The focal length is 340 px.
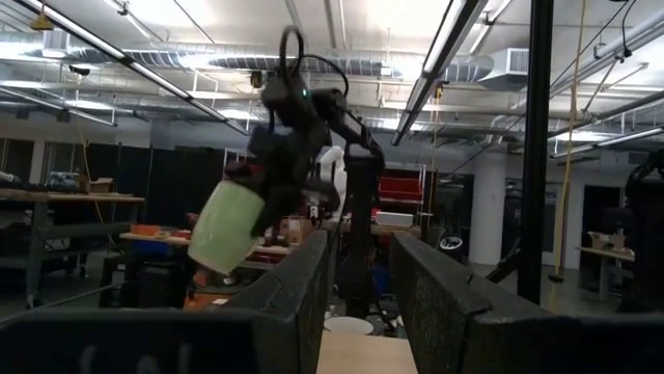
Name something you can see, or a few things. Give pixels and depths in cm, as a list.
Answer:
- green mug (229, 225): 44.9 cm

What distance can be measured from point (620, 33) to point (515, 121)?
1.968 m

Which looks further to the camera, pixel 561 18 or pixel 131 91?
pixel 131 91

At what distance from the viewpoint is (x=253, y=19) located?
3.357 m

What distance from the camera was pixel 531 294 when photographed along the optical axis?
0.699 m

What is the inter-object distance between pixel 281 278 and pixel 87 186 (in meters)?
4.521

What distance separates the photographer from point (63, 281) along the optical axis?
359.0 centimetres

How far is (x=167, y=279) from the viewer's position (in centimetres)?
303.2

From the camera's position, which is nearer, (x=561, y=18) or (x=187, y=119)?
(x=561, y=18)

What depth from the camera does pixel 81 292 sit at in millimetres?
3345

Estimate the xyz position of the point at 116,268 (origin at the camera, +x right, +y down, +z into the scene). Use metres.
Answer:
(-2.199, 0.791, 3.369)

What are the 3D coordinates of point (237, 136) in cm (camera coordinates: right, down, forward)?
(-146.7, -80.9, 507.4)

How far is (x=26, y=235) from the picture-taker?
318.9cm

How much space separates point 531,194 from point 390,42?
3213mm

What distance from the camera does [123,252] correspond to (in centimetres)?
342.9

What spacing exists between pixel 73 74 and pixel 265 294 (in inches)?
233.73

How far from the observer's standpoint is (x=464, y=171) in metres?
4.858

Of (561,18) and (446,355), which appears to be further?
(561,18)
